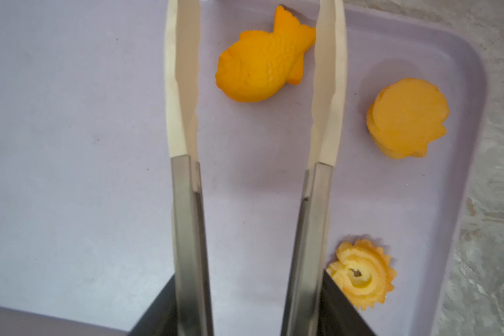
Report the distance the fish cookie at pixel (262, 65) lies ahead of the fingertips along the gripper's heading.
a: 3.0cm
b: 6.5cm
c: 13.9cm
b

For alignment with the tray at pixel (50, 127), how should the TCP move sideways and vertically in the tool frame?
a: 13.0cm right, 3.9cm up
b: 13.0cm left, 3.9cm up
c: 13.0cm left, 3.9cm down
d: 13.0cm right, 3.9cm down
b

How far ahead along the tool axis is the tray from the TCP?
a: 12.7cm
b: 6.6cm
c: 24.4cm
b

left or right for the shell cookie at pixel (408, 117)
a: left
b: right
b

Determine whether the swirl cookie at pixel (363, 276) is within 4cm of the end-effector fingertips.
a: No
b: Yes
a

How far is the shell cookie at pixel (408, 117) displaced vertically from the end effector's aim, in the end effector frame?
a: 4.9cm up
b: 4.9cm down
a

Which way should you move, and how far in each direction, so you point directly at the fish cookie at pixel (262, 65)?
a: 0.0cm left, 7.3cm up
b: 0.0cm left, 7.3cm down
a

